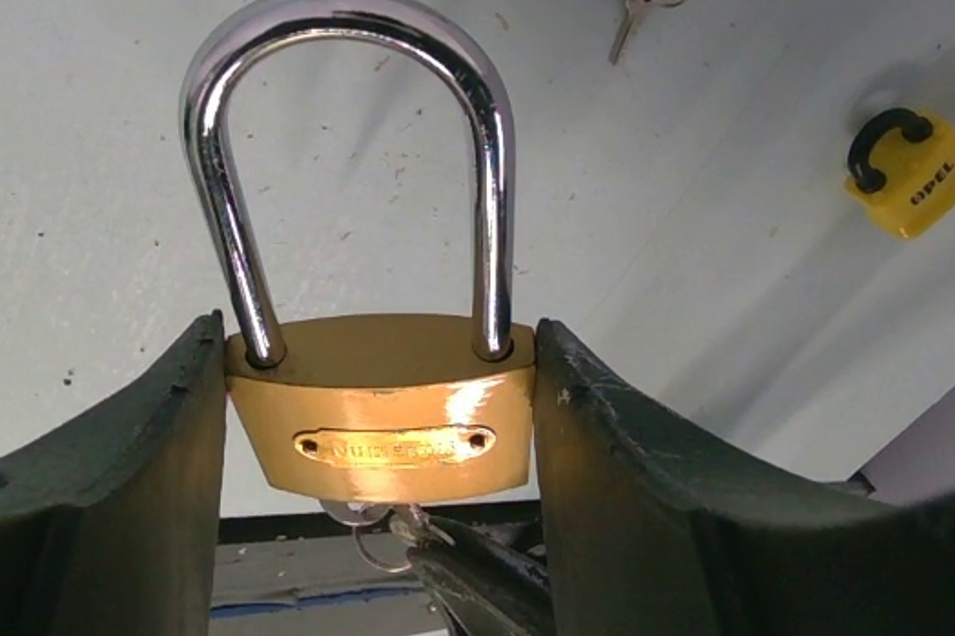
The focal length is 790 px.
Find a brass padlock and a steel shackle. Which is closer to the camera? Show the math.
Brass padlock: pixel (381, 398), depth: about 13.6 cm
Steel shackle: pixel (301, 15), depth: about 10.0 cm
Compare the depths: 10.0 < 13.6
Closer: steel shackle
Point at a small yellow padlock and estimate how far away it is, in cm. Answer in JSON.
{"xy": [913, 164], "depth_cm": 31.9}
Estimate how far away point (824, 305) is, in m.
0.42
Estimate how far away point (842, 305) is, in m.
0.43
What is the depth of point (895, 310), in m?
0.46
